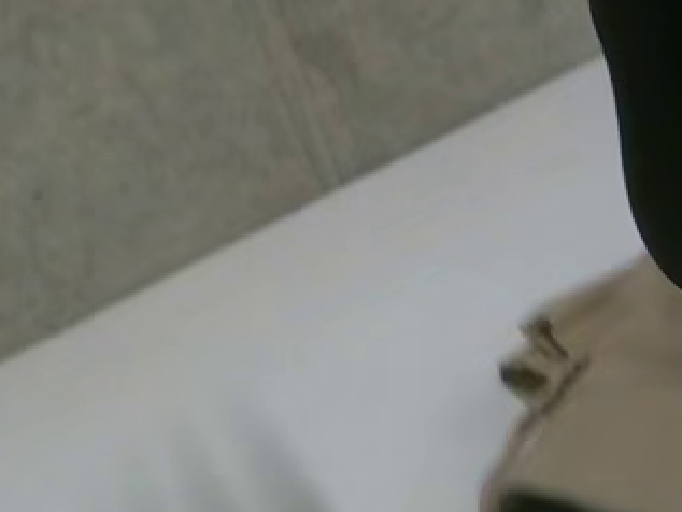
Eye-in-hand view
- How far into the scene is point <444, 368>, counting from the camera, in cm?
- roughly 39.3 cm
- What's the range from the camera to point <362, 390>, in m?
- roughly 0.404 m
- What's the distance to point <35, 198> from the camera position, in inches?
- roughly 23.2 in
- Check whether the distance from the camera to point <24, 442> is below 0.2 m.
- no
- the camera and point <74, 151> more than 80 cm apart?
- no
